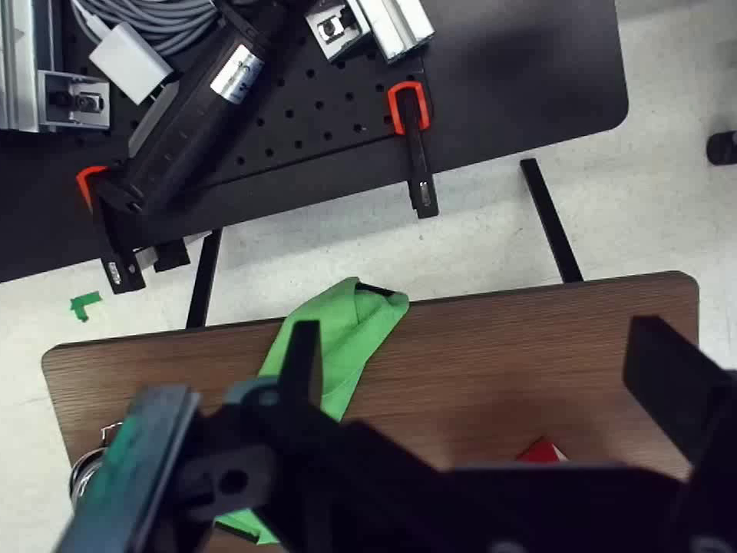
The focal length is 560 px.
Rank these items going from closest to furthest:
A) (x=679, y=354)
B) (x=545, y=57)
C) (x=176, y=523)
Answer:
(x=176, y=523) → (x=679, y=354) → (x=545, y=57)

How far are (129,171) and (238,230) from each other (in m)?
0.76

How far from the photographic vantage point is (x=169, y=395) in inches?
4.42

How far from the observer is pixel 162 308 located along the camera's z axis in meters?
1.32

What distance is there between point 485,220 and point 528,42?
71.5cm

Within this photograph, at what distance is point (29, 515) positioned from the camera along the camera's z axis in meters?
1.50

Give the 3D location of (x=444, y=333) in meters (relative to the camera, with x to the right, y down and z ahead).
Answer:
(0.071, 0.053, 0.523)

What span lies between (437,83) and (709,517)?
434 millimetres

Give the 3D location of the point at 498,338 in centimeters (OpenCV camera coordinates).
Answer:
(12.1, 5.7, 51.9)

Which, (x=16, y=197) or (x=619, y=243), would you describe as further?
(x=619, y=243)

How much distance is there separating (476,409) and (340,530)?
0.47 meters

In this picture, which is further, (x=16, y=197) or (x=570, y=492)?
(x=16, y=197)

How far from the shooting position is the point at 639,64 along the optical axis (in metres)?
1.05

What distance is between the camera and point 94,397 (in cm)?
57.2

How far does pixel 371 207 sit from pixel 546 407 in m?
0.71

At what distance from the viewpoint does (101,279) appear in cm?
132.0

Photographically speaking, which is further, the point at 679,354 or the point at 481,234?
the point at 481,234

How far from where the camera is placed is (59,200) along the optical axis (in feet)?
1.68

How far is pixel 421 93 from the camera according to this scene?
452 mm

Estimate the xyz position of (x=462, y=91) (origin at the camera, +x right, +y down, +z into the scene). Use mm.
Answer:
(78, -154, 465)

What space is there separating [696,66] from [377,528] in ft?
4.00

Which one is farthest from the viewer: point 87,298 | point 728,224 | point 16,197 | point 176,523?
point 87,298

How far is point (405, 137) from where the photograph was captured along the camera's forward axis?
0.48 m
